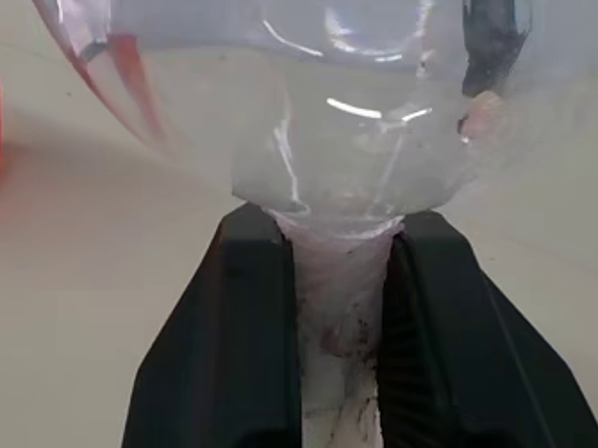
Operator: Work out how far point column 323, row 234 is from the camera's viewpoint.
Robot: 0.076 m
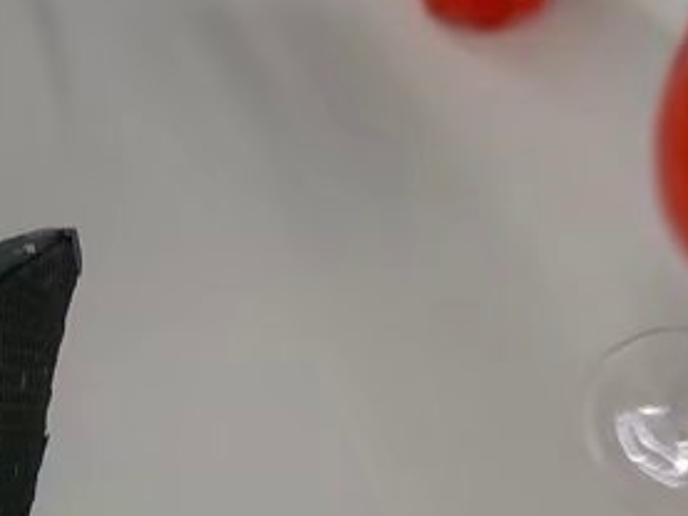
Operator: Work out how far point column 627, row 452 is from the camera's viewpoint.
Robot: 0.305 m
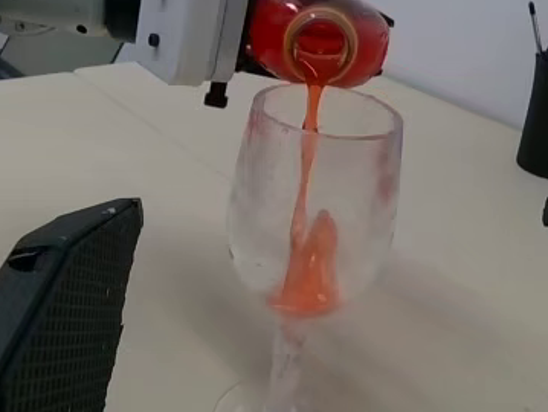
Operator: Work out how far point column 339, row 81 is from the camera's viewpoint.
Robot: 0.250 m
